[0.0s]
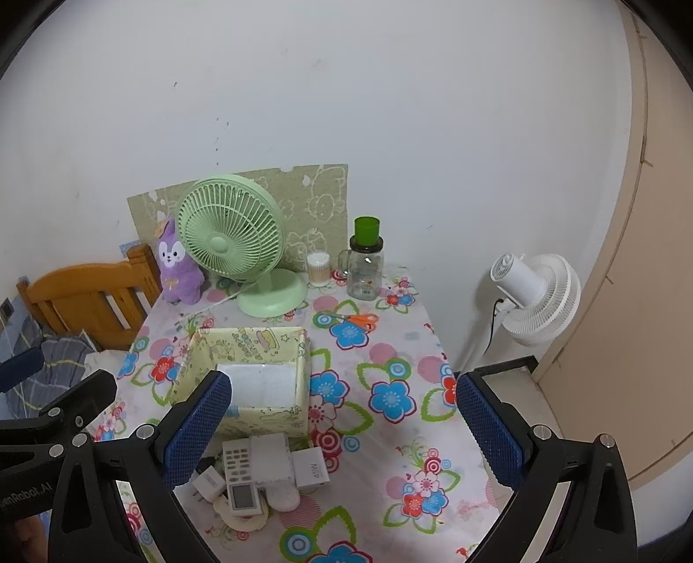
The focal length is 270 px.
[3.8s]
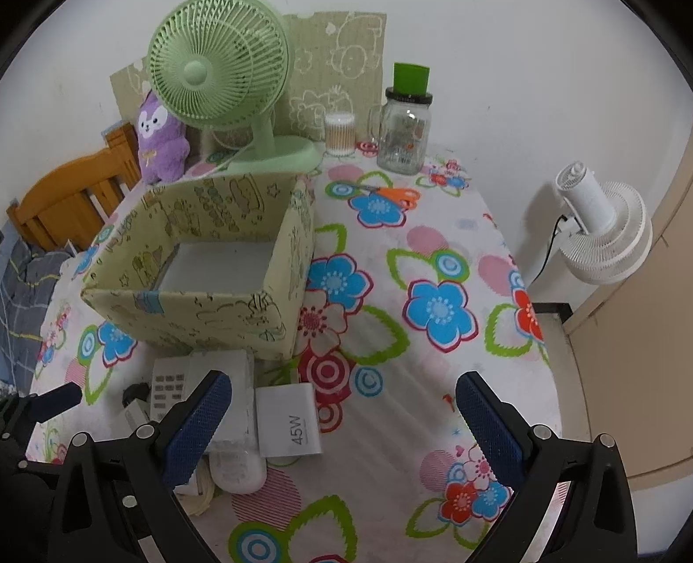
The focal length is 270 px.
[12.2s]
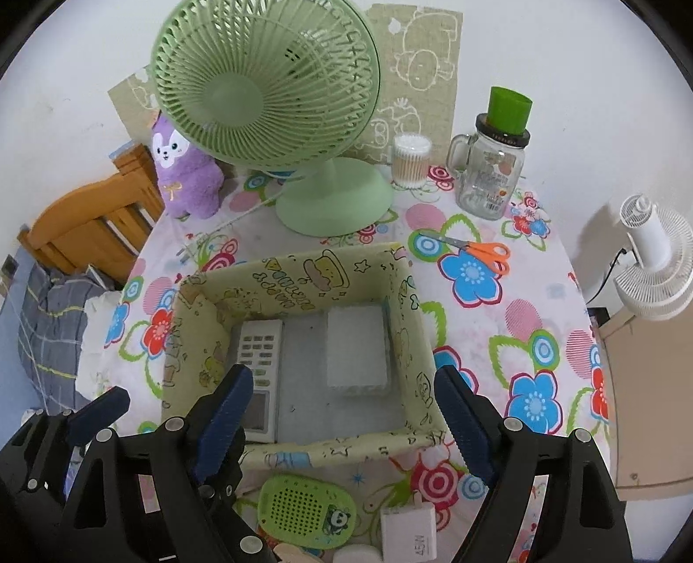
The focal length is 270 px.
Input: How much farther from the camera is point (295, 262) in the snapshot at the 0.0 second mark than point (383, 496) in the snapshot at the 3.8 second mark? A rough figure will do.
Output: 56 centimetres
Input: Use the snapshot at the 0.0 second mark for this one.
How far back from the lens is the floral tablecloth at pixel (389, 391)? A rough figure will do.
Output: 43 centimetres
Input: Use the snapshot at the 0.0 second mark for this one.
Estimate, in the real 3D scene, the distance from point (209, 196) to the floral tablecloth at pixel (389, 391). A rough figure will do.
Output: 44 centimetres
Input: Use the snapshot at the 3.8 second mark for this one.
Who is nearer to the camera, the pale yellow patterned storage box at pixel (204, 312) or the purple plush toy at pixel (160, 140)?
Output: the pale yellow patterned storage box
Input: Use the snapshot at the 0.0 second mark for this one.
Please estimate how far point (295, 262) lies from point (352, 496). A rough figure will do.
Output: 58 centimetres
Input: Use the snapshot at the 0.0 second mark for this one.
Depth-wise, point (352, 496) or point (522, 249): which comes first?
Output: point (352, 496)
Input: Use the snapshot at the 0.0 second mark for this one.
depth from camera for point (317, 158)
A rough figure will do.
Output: 57 centimetres
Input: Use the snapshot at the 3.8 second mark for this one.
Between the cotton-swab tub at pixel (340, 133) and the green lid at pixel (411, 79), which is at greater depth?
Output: the cotton-swab tub
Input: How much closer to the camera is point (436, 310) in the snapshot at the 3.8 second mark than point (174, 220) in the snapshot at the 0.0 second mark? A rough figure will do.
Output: 31 centimetres
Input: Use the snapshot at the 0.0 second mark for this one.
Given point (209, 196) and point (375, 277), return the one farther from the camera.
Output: point (375, 277)
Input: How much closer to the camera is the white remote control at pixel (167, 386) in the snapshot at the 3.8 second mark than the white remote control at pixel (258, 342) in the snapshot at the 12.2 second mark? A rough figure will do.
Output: 7 centimetres
